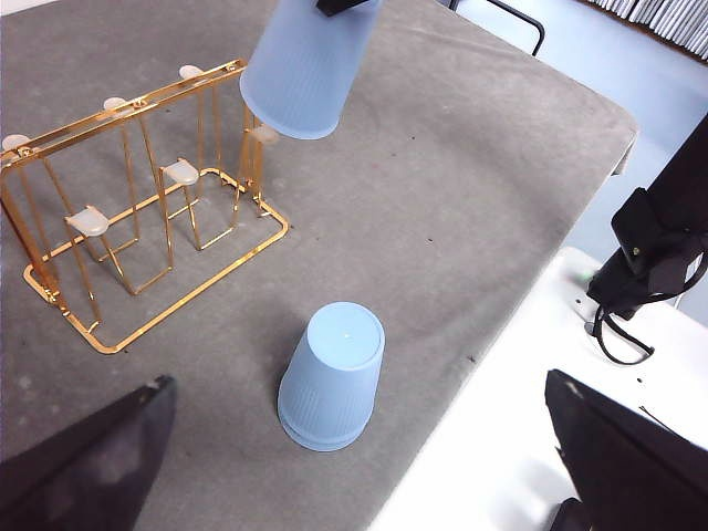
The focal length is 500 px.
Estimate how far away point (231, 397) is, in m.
0.45
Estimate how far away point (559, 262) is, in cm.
62.7
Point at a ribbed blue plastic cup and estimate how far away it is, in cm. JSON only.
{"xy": [330, 381], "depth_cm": 35.5}
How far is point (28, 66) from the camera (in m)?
0.66
